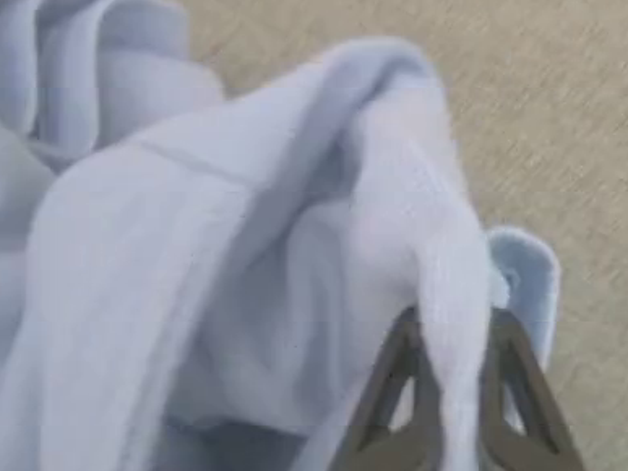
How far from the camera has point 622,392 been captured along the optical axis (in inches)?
6.67

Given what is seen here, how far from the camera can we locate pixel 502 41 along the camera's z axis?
0.227 m

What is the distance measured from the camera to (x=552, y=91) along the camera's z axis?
21.5 centimetres

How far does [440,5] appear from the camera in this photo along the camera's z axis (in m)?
0.239

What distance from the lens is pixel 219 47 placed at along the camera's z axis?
24.7 cm

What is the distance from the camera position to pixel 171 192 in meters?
0.115

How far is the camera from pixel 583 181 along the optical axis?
0.651ft

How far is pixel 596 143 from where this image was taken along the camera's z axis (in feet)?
0.667
